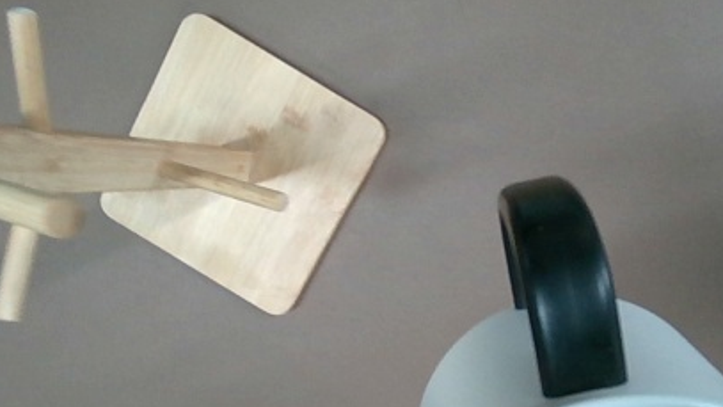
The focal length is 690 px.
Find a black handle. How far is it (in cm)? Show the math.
Location: (553, 244)
Endpoints: (541, 178), (583, 390)
Apparent span = √((583 - 541)² + (390 - 178)²) = 216 px
Real span ≈ 4.2 cm
Distance = focal length × real span / apparent span = 690 × 4.2 / 216 = 13.4 cm
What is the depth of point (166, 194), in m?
0.49
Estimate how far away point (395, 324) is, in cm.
50.9
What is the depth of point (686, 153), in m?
0.47
